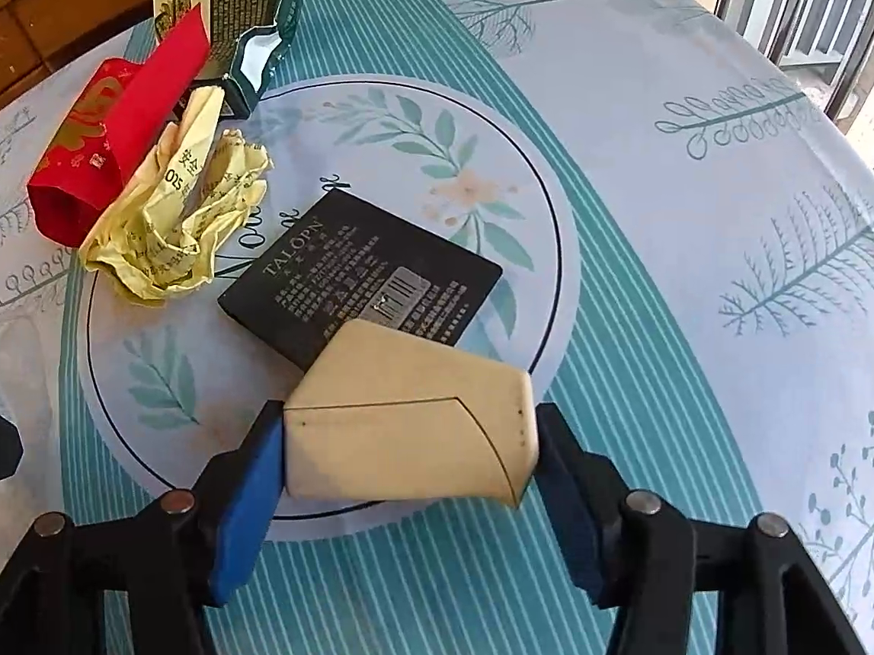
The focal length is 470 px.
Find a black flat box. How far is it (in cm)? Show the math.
Position in the image: (362, 280)
Edge pixels: (303, 370), (405, 221)
Size in pixels = √((405 - 303)² + (370 - 221)²) = 181 px
Actual size ≈ 6.1 cm
Distance = focal length · actual size / size in pixels = 470 · 6.1 / 181 = 15.8 cm
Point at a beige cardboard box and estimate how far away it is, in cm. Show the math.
Position in the image: (411, 421)
Edge pixels: (283, 410), (535, 414)
Size in pixels = √((535 - 283)² + (414 - 410)²) = 252 px
Actual size ≈ 6.0 cm
Distance = focal length · actual size / size in pixels = 470 · 6.0 / 252 = 11.2 cm
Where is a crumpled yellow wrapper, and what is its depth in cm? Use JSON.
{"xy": [175, 231], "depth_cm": 14.5}
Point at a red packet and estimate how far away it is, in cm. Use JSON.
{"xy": [114, 147], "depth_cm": 13.3}
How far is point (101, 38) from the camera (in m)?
0.668
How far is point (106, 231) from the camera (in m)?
0.139
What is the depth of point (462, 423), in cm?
10.3
